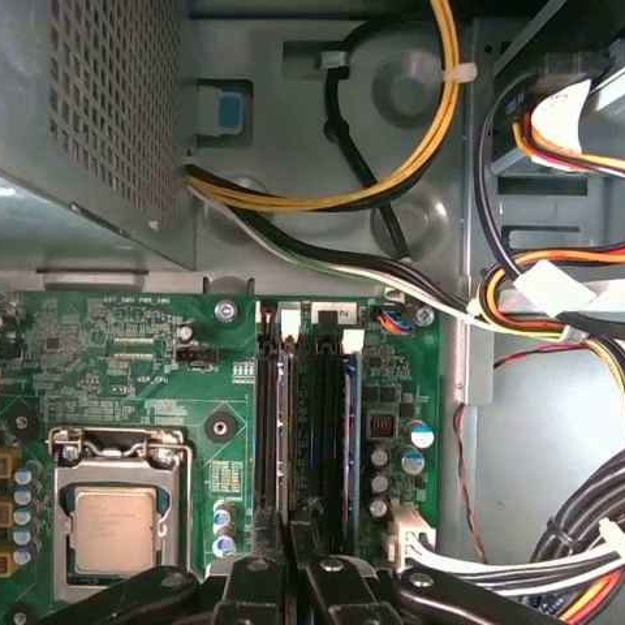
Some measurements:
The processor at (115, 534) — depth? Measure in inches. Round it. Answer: It's roughly 7 inches from the lens.
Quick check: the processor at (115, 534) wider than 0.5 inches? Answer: Yes.
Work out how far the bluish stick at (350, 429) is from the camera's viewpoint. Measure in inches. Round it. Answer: I'd estimate 7 inches.
